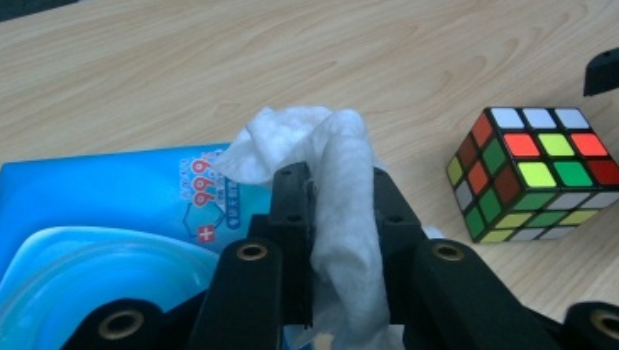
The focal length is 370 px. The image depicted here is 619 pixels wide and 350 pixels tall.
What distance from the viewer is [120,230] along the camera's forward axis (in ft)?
0.459

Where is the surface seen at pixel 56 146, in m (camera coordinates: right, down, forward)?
(-0.167, -0.019, 0.235)

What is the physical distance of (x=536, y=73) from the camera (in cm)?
31.9

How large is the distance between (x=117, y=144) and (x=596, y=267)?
30.4cm

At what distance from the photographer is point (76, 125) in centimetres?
24.6

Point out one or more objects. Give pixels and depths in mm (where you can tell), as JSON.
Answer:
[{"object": "white wet wipe", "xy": [342, 173]}, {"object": "blue wipes pack", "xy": [90, 202], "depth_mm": 143}]

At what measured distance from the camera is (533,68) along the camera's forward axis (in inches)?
12.70

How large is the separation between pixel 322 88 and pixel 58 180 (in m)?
0.193

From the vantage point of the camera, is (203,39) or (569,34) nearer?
(203,39)

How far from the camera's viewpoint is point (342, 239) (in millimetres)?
75

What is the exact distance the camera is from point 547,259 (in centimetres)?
21.7

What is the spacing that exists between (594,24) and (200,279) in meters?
0.439

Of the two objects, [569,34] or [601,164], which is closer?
[601,164]

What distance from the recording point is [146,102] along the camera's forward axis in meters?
0.265

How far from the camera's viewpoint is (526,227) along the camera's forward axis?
0.206 metres

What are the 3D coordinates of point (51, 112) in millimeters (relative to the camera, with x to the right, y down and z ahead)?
(-183, -44, 252)

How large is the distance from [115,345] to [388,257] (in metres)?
0.053
